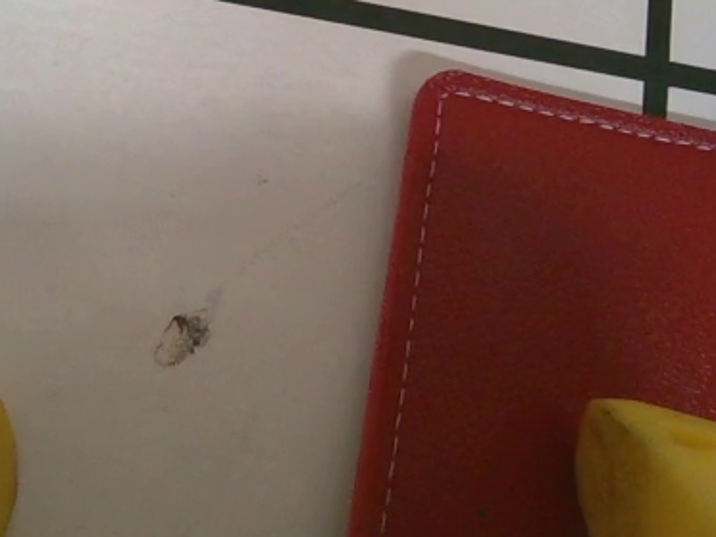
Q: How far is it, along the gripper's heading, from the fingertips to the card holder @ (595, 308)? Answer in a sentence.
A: Moving straight along its axis, the tool tip reaches the level of the card holder @ (595, 308) after 0.012 meters.
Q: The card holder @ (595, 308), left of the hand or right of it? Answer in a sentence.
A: Measured against the claw, the card holder @ (595, 308) lies right.
